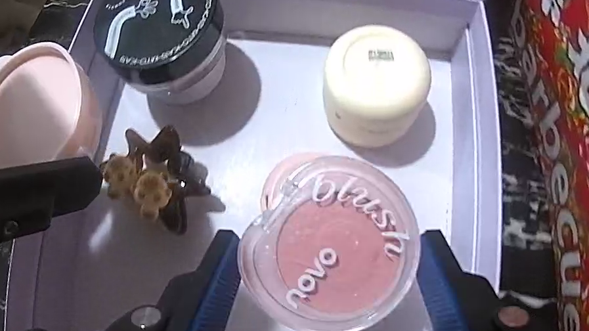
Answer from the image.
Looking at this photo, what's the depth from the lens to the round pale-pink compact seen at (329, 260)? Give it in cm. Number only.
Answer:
11.5
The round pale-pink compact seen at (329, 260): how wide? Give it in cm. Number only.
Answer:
5.0
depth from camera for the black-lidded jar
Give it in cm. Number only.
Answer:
17.4
